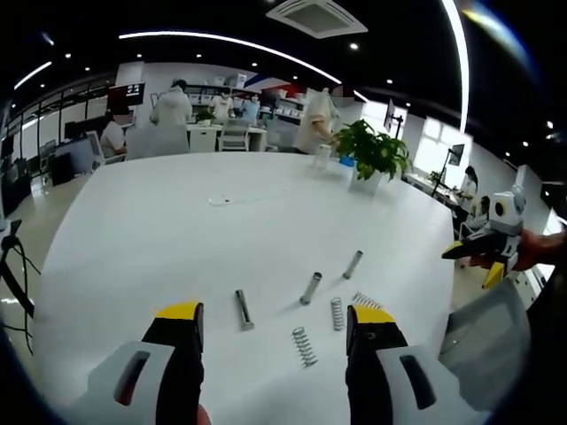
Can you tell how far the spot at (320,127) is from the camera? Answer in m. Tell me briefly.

1.419 m.

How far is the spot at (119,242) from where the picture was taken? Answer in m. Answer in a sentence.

The spot at (119,242) sits about 0.264 m away.

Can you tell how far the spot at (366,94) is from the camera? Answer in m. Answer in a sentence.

That's 4.625 m.

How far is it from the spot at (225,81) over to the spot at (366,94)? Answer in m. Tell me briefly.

About 4.436 m, straight-line.

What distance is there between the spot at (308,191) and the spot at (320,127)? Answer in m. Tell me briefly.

Roughly 1.048 m.

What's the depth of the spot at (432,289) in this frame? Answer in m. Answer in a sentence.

Its depth is about 0.305 m.

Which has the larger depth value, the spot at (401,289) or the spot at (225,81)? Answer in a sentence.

The spot at (225,81) is further away.

